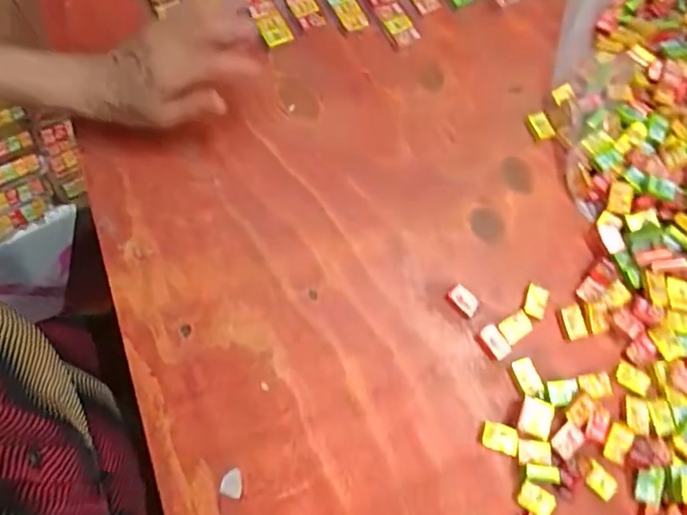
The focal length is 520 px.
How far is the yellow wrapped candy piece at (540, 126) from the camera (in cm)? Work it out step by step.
Opposite edges: (533, 112), (547, 139)
True size ≈ 2.8 cm
Apparent size = √((547 − 533)² + (139 − 112)²) = 30 px
Depth = focal length × true size ÷ apparent size = 520 × 2.8 ÷ 30 = 48.5 cm
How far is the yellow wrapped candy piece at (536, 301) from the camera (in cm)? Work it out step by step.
Opposite edges: (540, 286), (531, 317)
True size ≈ 2.7 cm
Apparent size = √((540 − 531)² + (317 − 286)²) = 32 px
Depth = focal length × true size ÷ apparent size = 520 × 2.7 ÷ 32 = 43.9 cm
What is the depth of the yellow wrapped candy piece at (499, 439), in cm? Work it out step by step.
Opposite edges: (481, 431), (518, 444)
True size ≈ 3.0 cm
Apparent size = √((518 − 481)² + (444 − 431)²) = 39 px
Depth = focal length × true size ÷ apparent size = 520 × 3.0 ÷ 39 = 40.0 cm
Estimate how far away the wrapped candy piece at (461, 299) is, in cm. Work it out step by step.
Opposite edges: (449, 289), (474, 314)
True size ≈ 2.9 cm
Apparent size = √((474 − 449)² + (314 − 289)²) = 35 px
Depth = focal length × true size ÷ apparent size = 520 × 2.9 ÷ 35 = 43.1 cm
